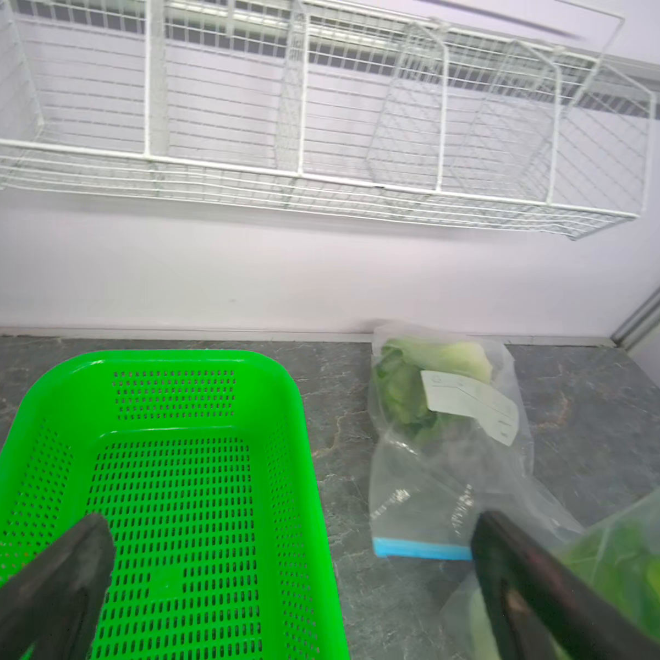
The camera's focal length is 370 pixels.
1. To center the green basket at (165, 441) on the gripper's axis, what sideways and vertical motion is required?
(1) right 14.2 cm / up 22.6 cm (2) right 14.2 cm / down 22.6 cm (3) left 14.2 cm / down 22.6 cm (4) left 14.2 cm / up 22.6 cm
3
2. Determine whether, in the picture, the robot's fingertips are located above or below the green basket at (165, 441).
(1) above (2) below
2
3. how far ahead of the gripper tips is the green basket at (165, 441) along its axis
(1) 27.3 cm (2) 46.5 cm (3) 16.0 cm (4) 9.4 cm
1
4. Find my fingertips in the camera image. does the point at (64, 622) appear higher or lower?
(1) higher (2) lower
2
